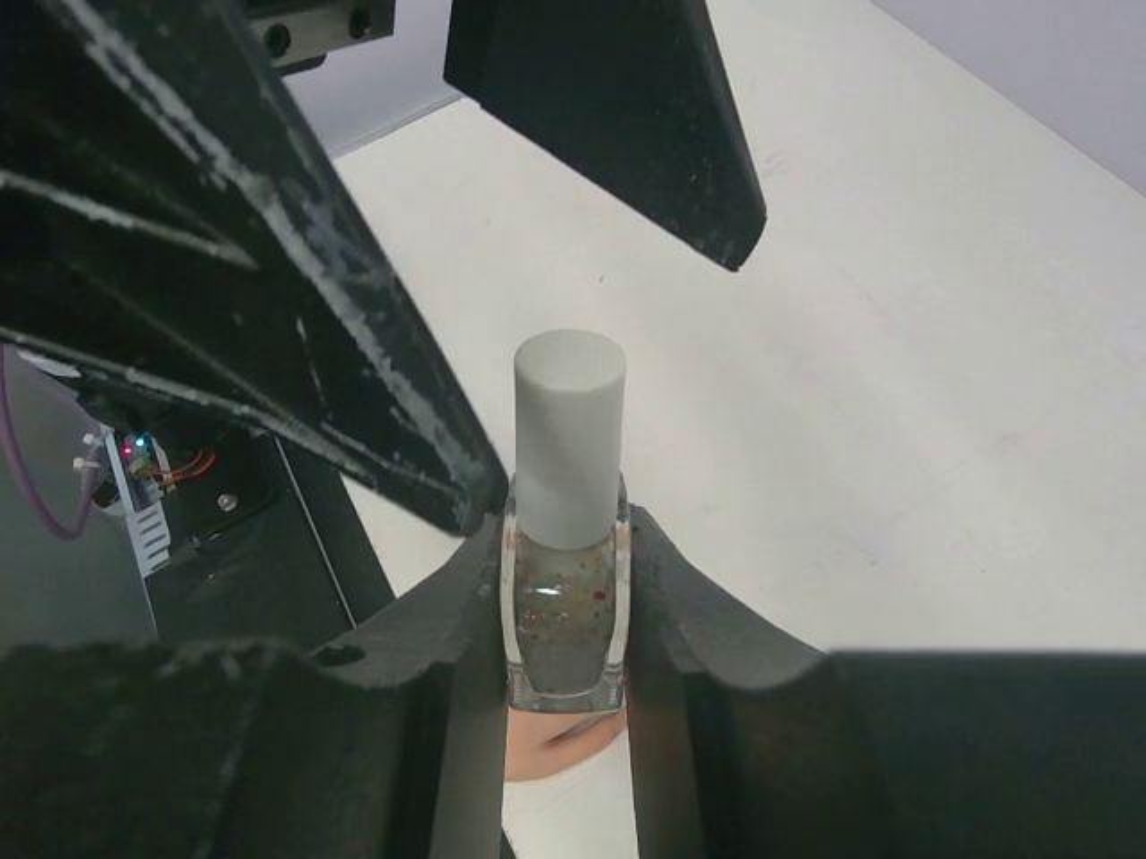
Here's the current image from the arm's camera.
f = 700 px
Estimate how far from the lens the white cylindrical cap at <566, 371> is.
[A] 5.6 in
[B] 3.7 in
[B]
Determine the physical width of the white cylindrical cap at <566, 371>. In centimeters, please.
1.5 cm
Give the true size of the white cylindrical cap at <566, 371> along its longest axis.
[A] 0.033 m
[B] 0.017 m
[A]
